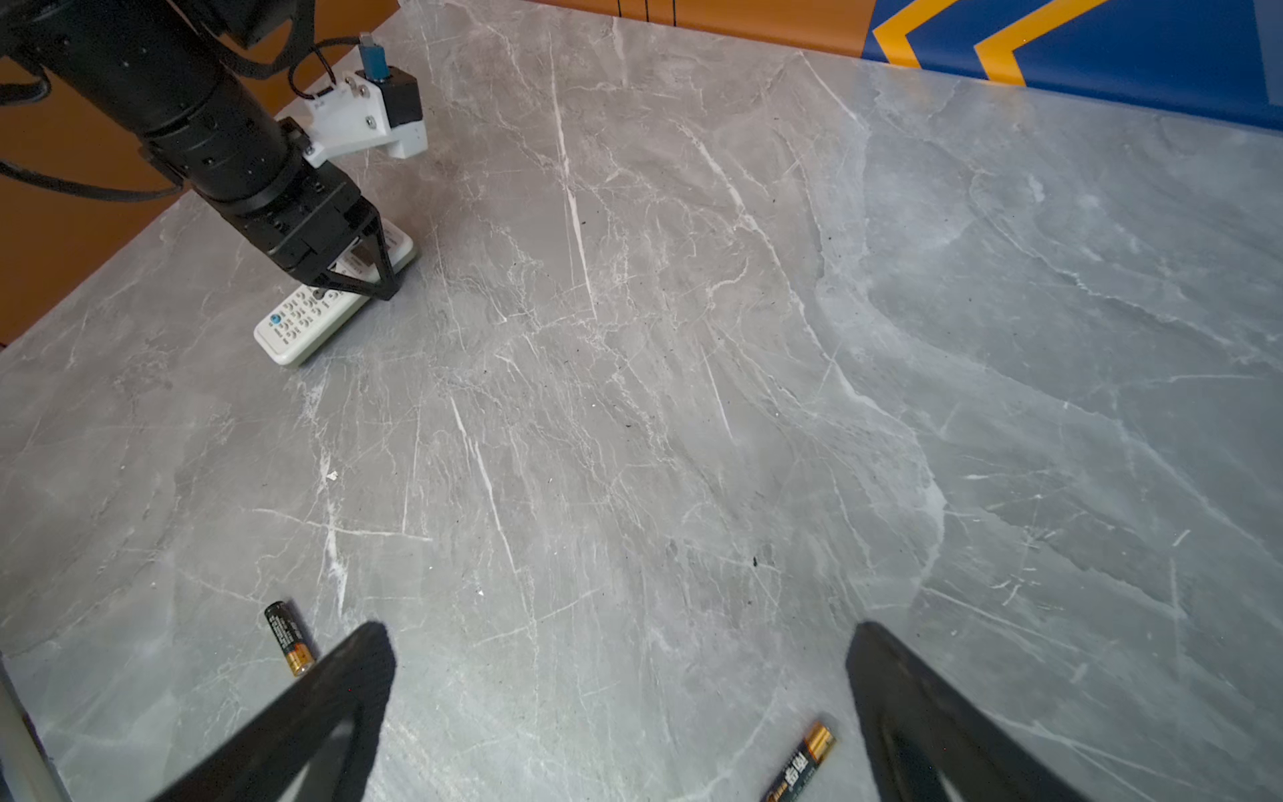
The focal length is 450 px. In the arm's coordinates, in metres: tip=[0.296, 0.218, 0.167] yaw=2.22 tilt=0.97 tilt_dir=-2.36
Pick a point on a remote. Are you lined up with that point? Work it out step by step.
Remote: pixel (314, 313)
Spot straight below the gripper: (676, 644)
Offset right in the picture ~ -0.261 m
Offset up in the picture ~ 0.210 m
Picture right, in the arm's axes = (cos(yaw), sin(yaw)) = (cos(2.22), sin(2.22)) = (-0.605, 0.797)
Picture up, in the arm's axes = (-sin(yaw), cos(yaw)) = (-0.797, -0.605)
Move = offset right * picture right + offset up * picture up = -0.261 * (-0.605, 0.797) + 0.210 * (-0.797, -0.605) = (-0.009, -0.335) m
New position = tip + move = (0.296, 0.218) + (-0.009, -0.335) = (0.287, -0.117) m
Distance to move = sqrt((-0.009)**2 + (-0.335)**2) = 0.335 m
Lined up (within 0.02 m)? 0.335 >= 0.02, so no
